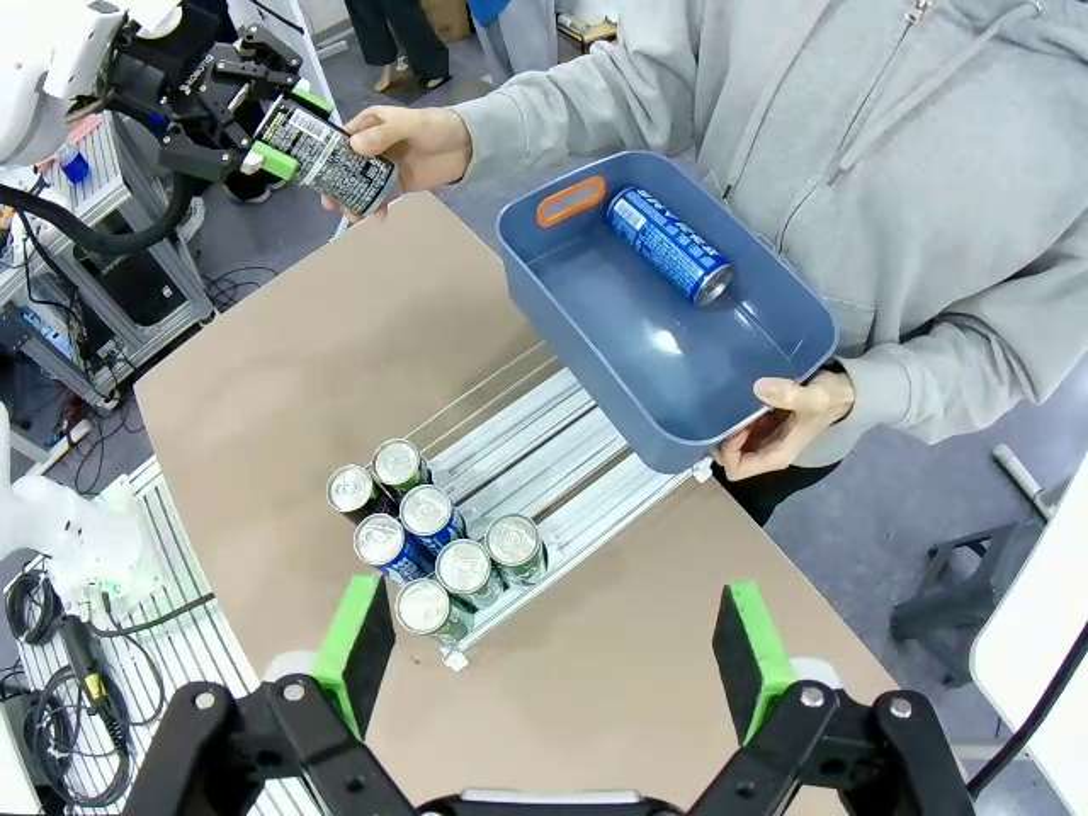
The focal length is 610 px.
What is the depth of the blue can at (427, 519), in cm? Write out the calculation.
Physical span: about 5.0 cm
Opposite edges: (409, 533), (451, 503)
Span in the image = sqrt((451 - 409)^2 + (533 - 503)^2) = 52 px
Distance from the camera = focal length * physical span / span in the image = 610 * 5.0 / 52 = 58.7 cm
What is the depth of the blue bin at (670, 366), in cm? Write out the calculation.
Physical span: about 28.4 cm
Opposite edges: (565, 176), (758, 414)
Span in the image = sqrt((758 - 565)^2 + (414 - 176)^2) = 306 px
Distance from the camera = focal length * physical span / span in the image = 610 * 28.4 / 306 = 56.6 cm
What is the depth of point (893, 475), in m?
1.63
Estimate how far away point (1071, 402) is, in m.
1.67
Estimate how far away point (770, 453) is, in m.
0.47
